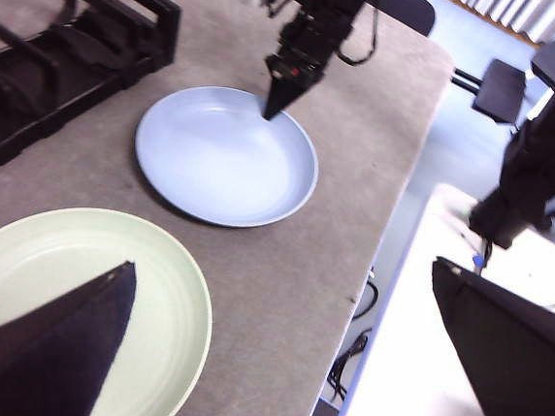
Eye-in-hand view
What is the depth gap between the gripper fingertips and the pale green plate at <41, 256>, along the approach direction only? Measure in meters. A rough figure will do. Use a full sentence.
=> The axial distance from the jaws to the pale green plate at <41, 256> is 0.21 meters.
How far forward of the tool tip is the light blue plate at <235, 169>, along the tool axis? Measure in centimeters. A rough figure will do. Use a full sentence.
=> Along the tool axis, the light blue plate at <235, 169> sits beyond the tool tip by 36 centimeters.
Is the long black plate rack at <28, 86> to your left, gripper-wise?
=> Yes.
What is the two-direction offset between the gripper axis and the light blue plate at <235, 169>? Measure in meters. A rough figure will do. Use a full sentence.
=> The sideways and vertical offset from the gripper's axis to the light blue plate at <235, 169> is 0.06 meters to the left and 0.09 meters down.
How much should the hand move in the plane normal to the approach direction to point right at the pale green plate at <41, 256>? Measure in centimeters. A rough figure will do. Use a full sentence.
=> To line the gripper up with the pale green plate at <41, 256> in its own frame, it should move 20 centimeters to the left and 11 centimeters down.
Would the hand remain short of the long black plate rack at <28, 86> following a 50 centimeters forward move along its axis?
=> No.
